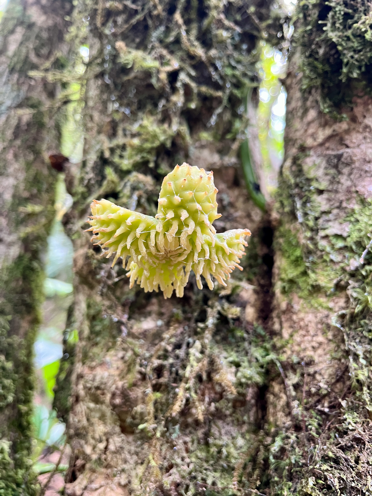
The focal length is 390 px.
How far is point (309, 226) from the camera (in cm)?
16.0
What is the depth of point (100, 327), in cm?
16.6
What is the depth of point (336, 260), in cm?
14.9
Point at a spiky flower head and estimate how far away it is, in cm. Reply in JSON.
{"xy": [170, 234], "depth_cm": 11.7}
